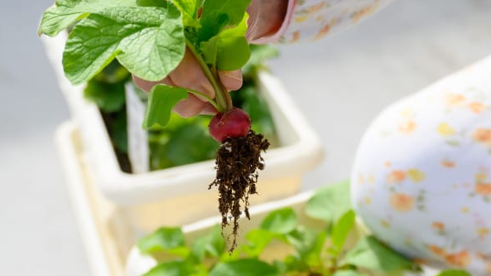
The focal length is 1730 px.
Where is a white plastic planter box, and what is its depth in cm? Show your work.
Pixel: (156, 191)
Opposite edges: (77, 217), (315, 135)
Span in the image = sqrt((315 - 77)^2 + (217 - 135)^2) = 252 px
Real span ≈ 23.0 cm
Depth = focal length * real span / span in the image = 1730 * 23.0 / 252 = 157.9 cm
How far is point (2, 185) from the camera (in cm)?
178.4
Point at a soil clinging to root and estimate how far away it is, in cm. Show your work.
Pixel: (238, 180)
Opposite edges: (228, 248), (247, 132)
Span in the image = sqrt((247 - 228)^2 + (248 - 132)^2) = 118 px
Real span ≈ 7.7 cm
Depth = focal length * real span / span in the image = 1730 * 7.7 / 118 = 112.9 cm
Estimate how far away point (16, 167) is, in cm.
181.4
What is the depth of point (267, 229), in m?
1.448
